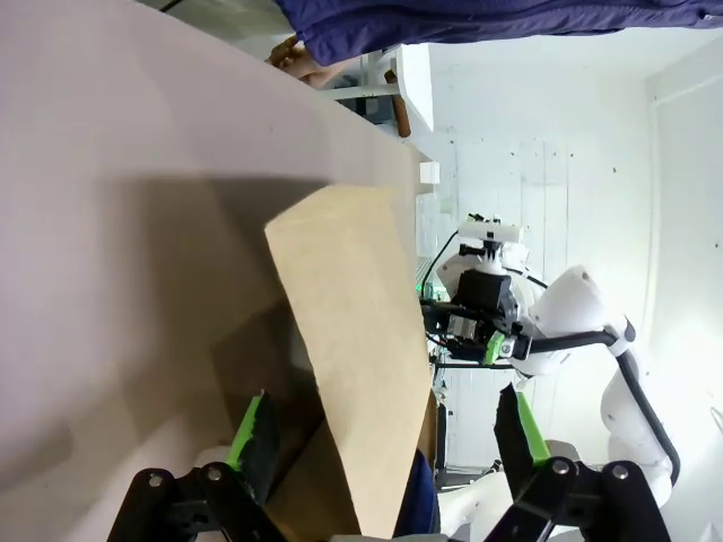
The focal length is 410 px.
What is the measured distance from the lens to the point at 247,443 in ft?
0.357

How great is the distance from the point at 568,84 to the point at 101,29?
3.293 meters

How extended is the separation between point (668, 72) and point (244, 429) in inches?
132.79

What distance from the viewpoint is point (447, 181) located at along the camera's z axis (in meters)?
3.062

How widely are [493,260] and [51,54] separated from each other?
46.9 cm

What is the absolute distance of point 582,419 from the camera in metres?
3.212

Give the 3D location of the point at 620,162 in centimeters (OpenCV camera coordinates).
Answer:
(200.6, -89.1, 264.2)

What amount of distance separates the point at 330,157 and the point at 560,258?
10.008 feet

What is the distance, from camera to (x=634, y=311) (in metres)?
2.883

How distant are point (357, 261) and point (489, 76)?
122.73 inches

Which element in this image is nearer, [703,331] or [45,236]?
[45,236]

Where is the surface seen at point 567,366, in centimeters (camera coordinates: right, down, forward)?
(176.7, 76.5, 315.2)

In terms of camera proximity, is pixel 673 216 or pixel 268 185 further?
pixel 673 216

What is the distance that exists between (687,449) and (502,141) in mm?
2651

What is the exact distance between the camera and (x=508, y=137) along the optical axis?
2840mm

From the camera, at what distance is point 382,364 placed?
0.218 metres

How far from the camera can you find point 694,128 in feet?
6.521

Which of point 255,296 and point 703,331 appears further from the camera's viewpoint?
point 703,331

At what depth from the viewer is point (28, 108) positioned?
3.62 inches

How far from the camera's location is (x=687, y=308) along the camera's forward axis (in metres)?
2.252

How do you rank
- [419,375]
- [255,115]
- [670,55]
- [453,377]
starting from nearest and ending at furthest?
[255,115], [419,375], [670,55], [453,377]

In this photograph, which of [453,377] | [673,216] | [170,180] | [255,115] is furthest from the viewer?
[453,377]

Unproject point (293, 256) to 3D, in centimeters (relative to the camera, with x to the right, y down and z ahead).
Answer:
(-2.3, -0.7, 13.7)
